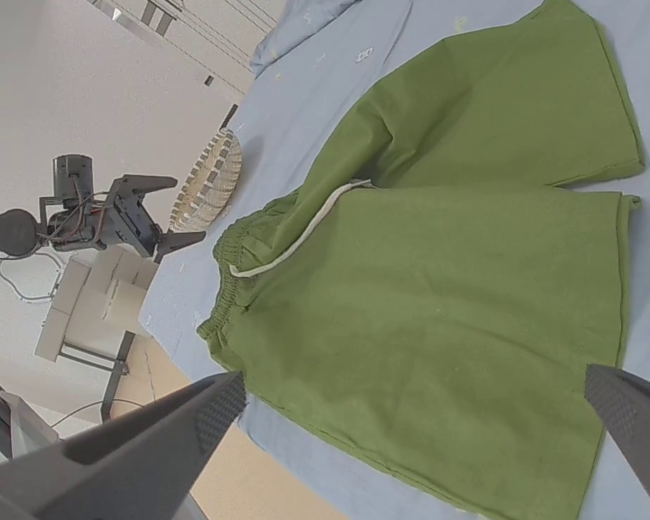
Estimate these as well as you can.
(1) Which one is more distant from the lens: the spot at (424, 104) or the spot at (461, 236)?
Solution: the spot at (424, 104)
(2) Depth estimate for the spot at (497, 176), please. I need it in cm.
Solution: 27.0 centimeters
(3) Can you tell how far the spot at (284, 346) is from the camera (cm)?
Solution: 38.7 centimeters
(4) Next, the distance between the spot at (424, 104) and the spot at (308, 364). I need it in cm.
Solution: 28.0 centimeters
